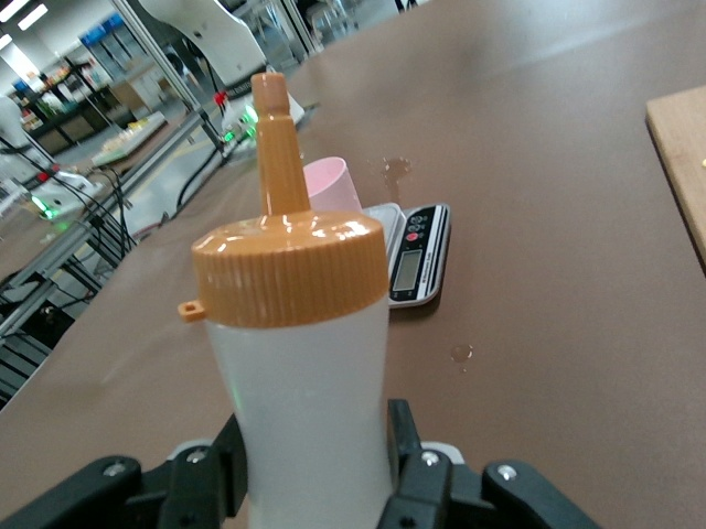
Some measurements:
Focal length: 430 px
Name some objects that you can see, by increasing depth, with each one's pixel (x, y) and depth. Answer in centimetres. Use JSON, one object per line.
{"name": "pink plastic cup", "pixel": [329, 184], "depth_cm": 40.1}
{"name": "digital kitchen scale", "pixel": [416, 238], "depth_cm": 45.1}

